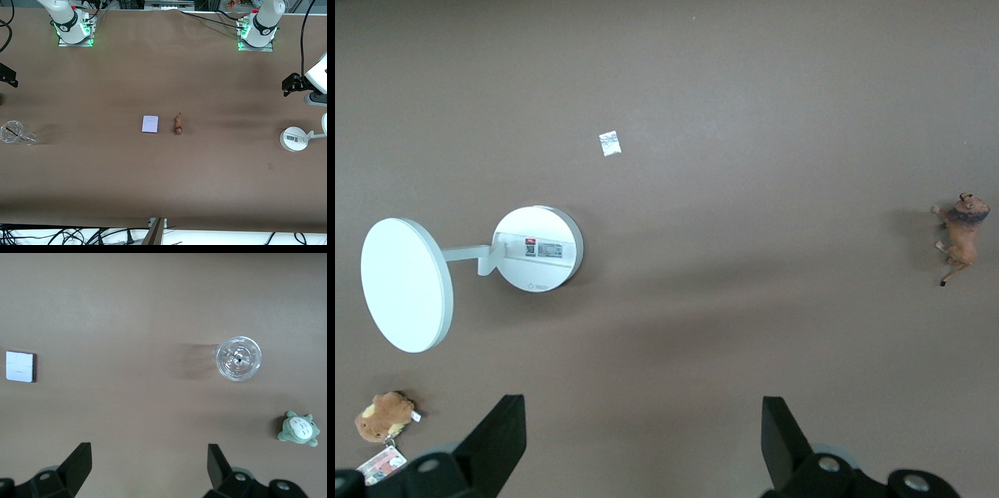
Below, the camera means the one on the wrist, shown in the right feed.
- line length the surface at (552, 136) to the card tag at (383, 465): 58.6 centimeters
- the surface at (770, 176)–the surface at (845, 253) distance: 14.9 centimeters
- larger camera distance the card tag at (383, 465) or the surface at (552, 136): the card tag at (383, 465)
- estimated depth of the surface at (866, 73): 51.3 centimeters
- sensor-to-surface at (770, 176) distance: 54.0 centimeters
